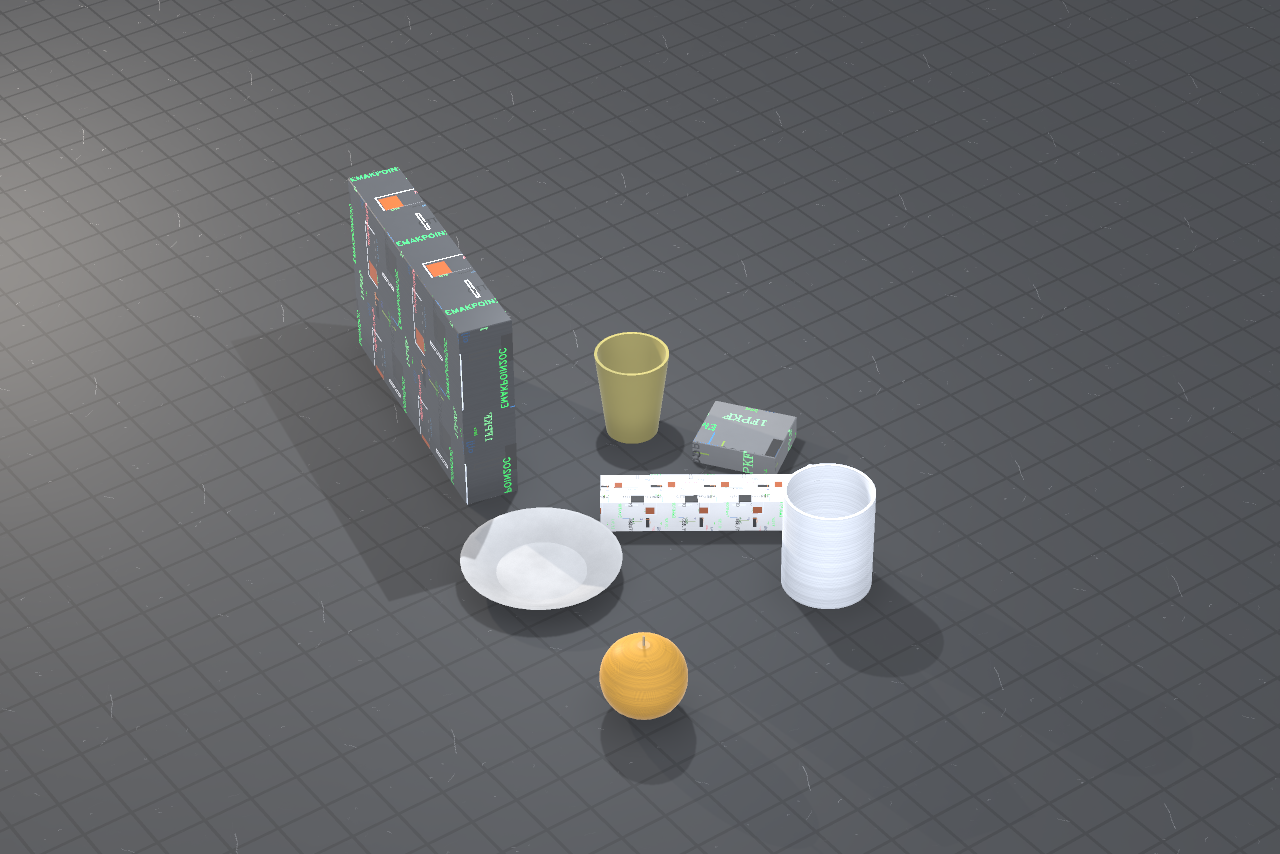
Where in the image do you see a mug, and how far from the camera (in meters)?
(828, 535), 2.954 meters

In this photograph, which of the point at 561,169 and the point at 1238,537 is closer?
the point at 1238,537

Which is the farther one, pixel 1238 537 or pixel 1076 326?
pixel 1076 326

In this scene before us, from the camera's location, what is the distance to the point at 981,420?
324.9 centimetres

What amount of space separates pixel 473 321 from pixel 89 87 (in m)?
0.97

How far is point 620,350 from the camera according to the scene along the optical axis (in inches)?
126.76

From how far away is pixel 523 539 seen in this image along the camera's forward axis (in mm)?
3084

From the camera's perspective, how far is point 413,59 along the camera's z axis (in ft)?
12.62

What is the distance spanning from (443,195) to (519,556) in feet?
2.19

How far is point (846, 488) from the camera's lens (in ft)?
9.91

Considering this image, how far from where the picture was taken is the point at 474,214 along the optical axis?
3567 millimetres

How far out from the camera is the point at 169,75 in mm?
3820

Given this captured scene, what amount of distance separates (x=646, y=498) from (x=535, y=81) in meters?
0.88

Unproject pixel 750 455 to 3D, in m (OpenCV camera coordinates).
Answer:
(0.111, 0.029, 3.164)

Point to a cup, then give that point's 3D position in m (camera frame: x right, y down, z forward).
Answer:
(631,384), at (-0.009, -0.043, 3.163)

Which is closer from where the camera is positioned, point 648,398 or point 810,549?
point 810,549

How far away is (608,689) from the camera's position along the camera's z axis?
285.2 cm

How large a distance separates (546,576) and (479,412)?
176mm

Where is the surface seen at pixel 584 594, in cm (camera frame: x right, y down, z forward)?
(-5.3, 16.0, 300.3)
